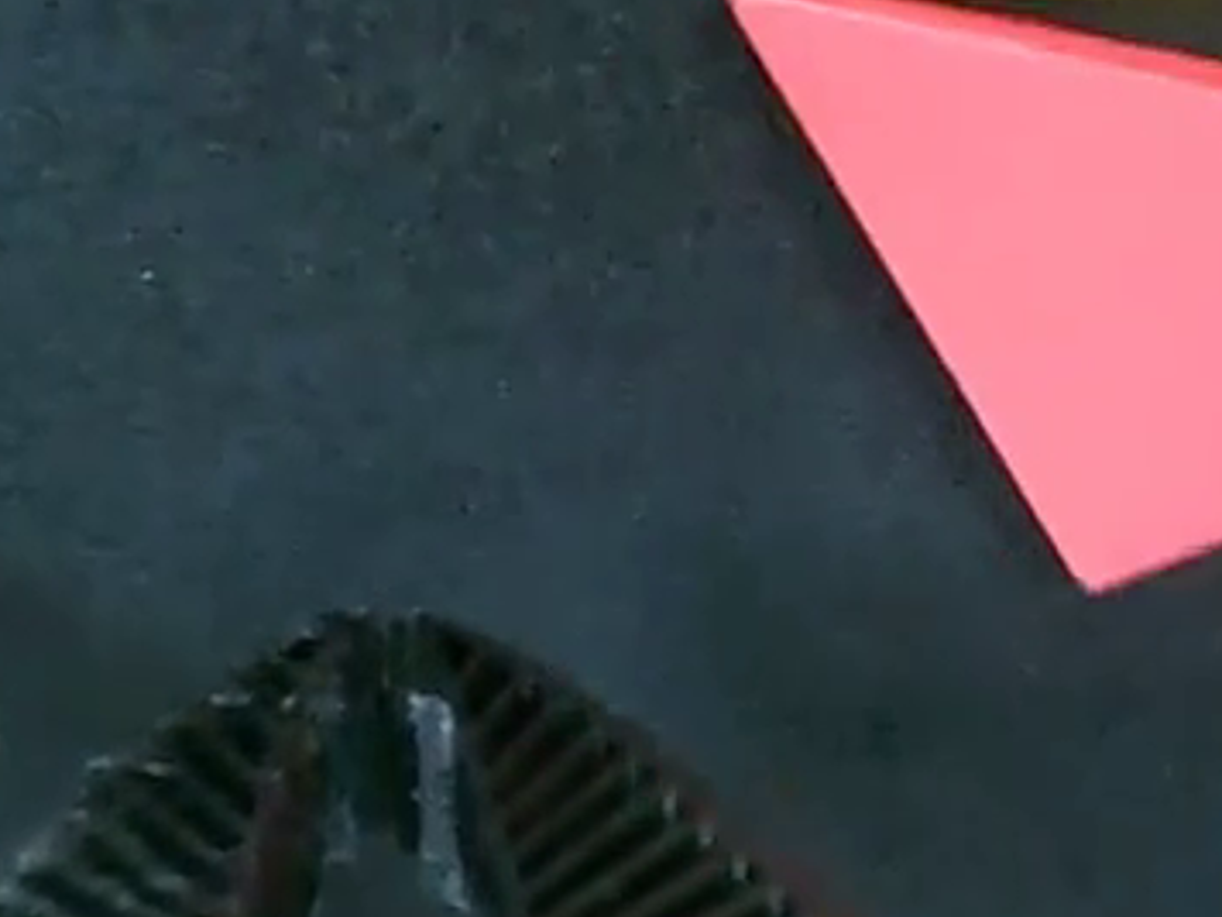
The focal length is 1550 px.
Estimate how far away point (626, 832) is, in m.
0.10
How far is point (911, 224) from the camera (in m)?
0.15
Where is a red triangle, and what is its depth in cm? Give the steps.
Position in the image: (1220, 293)
Opposite edges: (1078, 576), (1188, 58)
Span in the image = √((1188 - 1078)² + (576 - 58)²) = 530 px
Real span ≈ 5.5 cm
Distance = focal length · real span / span in the image = 1550 · 5.5 / 530 = 16.1 cm
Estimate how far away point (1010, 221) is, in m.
0.15
